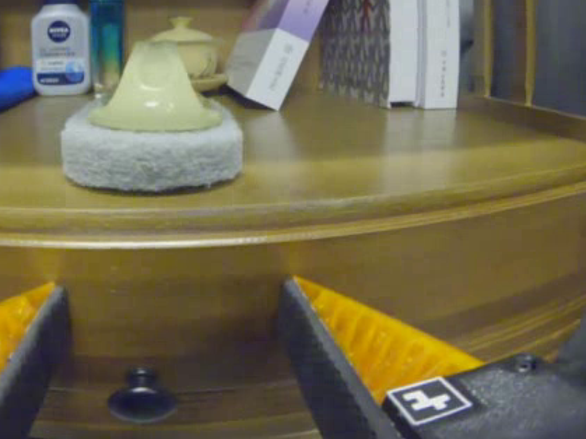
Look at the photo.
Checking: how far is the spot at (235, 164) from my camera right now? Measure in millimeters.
171 mm
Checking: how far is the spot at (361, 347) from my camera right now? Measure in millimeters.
117 mm
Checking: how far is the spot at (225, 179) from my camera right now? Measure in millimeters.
170 mm
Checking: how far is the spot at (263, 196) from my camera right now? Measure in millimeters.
160 mm
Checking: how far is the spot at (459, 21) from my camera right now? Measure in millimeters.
339 mm
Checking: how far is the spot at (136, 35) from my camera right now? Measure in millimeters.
403 mm
